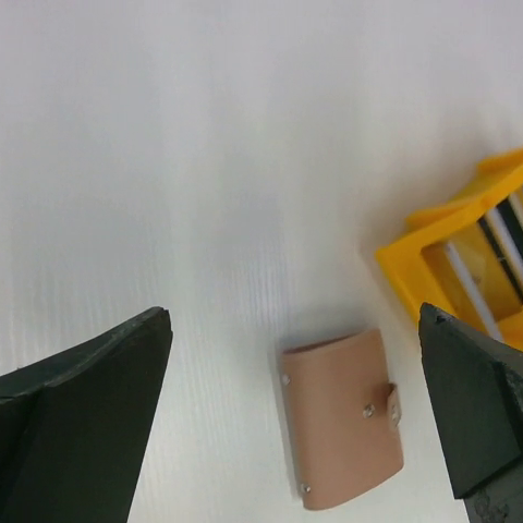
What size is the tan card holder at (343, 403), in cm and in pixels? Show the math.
Real span ~ 10.7 cm
Edges: (330, 341), (358, 495)
Span in the image = sqrt((358 - 330)**2 + (495 - 341)**2) = 157 px
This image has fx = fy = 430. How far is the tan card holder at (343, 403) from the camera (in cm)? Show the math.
Depth = focal length * real span / span in the image = 430 * 10.7 / 157 = 29.3 cm
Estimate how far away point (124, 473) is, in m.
0.11
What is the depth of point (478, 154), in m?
0.36
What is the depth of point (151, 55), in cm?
26.5
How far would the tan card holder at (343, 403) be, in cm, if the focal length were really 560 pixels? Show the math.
Depth = focal length * real span / span in the image = 560 * 10.7 / 157 = 38.2 cm
